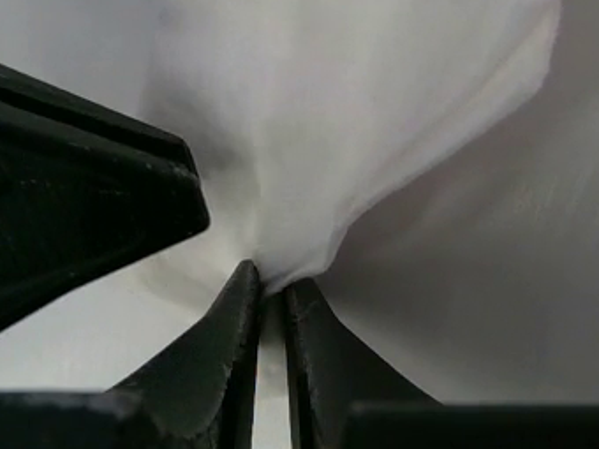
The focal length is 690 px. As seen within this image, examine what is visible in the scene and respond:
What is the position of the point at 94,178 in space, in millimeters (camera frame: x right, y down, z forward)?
(-34, -8, 113)

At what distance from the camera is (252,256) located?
0.151 metres

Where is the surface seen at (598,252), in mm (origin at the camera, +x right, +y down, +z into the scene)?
(48, 5, 113)

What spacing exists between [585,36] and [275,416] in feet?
0.350

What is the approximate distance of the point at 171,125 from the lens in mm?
161

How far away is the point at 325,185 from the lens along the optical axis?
0.136m

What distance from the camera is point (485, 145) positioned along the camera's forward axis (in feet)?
0.391

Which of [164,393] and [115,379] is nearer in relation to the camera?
[164,393]

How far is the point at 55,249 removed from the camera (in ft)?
0.379

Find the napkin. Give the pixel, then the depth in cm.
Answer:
[370, 9], 12.3 cm

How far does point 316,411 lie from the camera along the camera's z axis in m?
0.076

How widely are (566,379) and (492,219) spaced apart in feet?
0.099

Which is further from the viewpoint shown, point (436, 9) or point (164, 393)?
point (436, 9)

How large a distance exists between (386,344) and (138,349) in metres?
0.080

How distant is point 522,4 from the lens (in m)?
0.109

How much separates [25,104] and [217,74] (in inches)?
1.77

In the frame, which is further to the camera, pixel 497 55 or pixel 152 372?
pixel 497 55

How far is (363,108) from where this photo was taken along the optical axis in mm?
129
